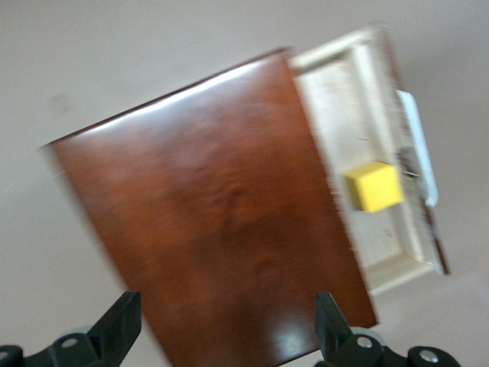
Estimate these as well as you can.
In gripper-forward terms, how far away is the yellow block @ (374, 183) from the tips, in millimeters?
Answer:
Around 219mm.
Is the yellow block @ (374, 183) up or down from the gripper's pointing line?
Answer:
Up.
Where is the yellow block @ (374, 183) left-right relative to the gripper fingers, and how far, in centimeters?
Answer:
17.4cm right.
